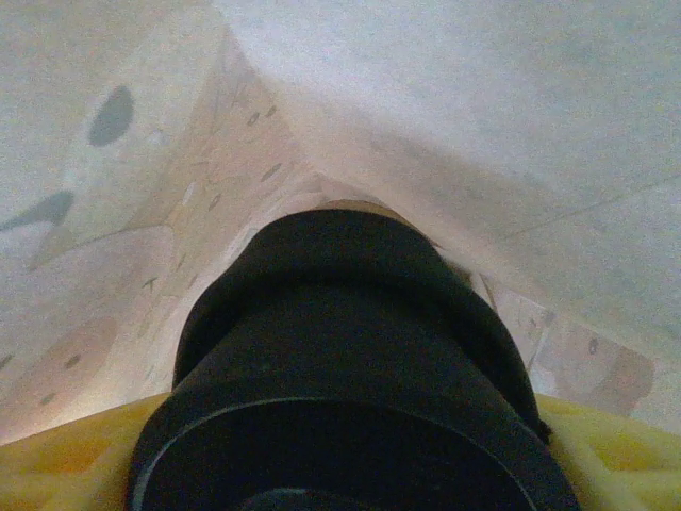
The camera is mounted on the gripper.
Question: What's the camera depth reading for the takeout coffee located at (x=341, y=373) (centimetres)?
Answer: about 6cm

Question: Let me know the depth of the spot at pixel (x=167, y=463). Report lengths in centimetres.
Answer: about 6cm

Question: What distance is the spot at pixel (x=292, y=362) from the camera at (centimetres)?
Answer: about 6cm

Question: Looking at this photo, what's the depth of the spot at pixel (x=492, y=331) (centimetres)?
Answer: about 8cm

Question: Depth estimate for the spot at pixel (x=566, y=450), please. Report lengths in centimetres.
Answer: about 7cm

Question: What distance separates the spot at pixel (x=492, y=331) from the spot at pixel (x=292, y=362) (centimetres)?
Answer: about 4cm

